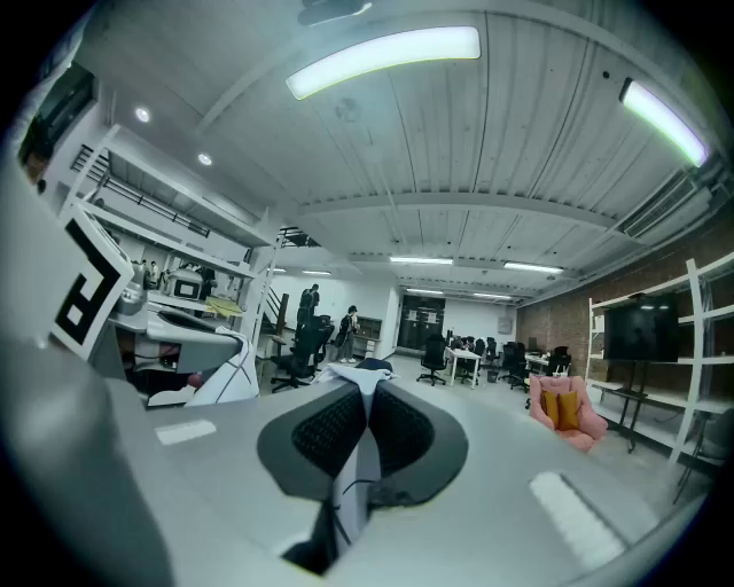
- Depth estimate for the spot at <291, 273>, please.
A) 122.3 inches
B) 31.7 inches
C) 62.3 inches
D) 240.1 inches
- D) 240.1 inches
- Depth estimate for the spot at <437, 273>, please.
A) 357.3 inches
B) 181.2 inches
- B) 181.2 inches
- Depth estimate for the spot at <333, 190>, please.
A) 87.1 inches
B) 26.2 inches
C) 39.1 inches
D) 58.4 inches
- A) 87.1 inches
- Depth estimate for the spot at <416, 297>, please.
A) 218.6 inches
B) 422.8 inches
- A) 218.6 inches
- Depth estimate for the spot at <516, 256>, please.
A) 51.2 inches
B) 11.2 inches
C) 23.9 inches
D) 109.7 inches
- D) 109.7 inches
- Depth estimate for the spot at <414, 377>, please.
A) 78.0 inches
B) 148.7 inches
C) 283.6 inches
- B) 148.7 inches
